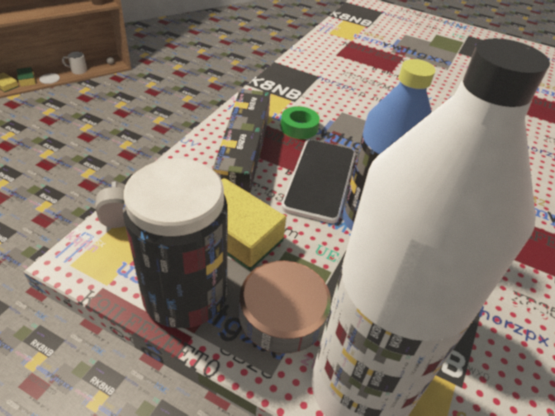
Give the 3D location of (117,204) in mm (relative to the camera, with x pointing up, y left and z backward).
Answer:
(4, 168, -496)

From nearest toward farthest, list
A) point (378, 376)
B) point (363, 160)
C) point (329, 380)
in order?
1. point (378, 376)
2. point (329, 380)
3. point (363, 160)

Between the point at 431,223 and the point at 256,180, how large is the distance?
0.391 metres

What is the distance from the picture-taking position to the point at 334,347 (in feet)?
1.102

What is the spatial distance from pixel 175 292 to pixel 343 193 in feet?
0.864

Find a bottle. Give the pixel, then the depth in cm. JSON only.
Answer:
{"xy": [432, 238], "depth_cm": 22.2}

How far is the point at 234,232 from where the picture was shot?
1.570 feet

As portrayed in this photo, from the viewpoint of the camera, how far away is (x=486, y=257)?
22.2cm

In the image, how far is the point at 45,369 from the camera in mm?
1277

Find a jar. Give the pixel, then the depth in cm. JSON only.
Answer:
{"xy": [178, 240], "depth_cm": 35.3}

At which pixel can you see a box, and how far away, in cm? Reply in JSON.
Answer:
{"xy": [244, 139], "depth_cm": 58.9}

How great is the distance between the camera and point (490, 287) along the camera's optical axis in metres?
0.249

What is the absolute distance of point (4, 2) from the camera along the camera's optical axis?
205.9 cm

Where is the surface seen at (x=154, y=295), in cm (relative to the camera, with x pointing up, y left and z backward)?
(-7.5, 10.5, -40.5)

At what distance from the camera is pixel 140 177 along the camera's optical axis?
0.373 meters

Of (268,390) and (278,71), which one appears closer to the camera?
(268,390)

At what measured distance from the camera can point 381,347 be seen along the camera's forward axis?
291 mm

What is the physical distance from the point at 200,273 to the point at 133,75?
222.0 cm

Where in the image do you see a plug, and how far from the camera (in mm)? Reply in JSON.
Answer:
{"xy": [111, 206], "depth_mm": 496}

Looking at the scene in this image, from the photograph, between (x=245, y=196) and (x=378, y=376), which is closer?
(x=378, y=376)

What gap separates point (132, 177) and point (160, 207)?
0.041 meters
